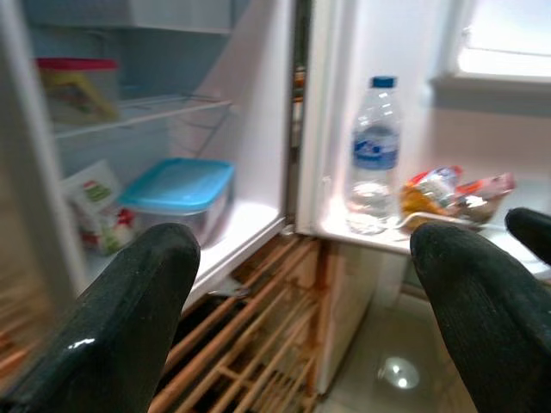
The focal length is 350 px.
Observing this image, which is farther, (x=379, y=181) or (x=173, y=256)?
(x=379, y=181)

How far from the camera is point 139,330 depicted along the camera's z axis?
66 mm

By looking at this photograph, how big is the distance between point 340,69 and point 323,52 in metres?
0.031

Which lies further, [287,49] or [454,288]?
[287,49]

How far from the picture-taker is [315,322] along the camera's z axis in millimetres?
847

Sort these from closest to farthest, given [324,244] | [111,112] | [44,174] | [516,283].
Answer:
[516,283] → [44,174] → [111,112] → [324,244]

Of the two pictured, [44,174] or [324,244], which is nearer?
[44,174]

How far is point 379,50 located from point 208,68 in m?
0.268

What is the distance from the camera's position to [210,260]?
0.493 meters

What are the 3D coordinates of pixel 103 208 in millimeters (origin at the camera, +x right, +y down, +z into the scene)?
(-231, 2, 456)

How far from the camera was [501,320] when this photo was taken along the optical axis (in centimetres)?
6.4

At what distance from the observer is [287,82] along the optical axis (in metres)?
0.527

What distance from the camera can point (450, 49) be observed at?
15.98 inches

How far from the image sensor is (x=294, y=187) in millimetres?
599

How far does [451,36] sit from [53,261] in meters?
0.464

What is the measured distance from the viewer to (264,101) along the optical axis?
55.2 centimetres

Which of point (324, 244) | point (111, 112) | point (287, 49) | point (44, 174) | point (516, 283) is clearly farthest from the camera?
point (324, 244)

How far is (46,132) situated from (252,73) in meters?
0.358

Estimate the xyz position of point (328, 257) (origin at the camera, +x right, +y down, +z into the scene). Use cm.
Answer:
(10.2, 10.8, 74.5)

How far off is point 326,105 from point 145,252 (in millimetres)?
418

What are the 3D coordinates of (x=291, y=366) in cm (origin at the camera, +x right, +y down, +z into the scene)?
(2.6, 38.4, 84.4)

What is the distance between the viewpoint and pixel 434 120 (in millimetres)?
488

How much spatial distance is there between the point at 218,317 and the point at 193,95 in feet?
1.215
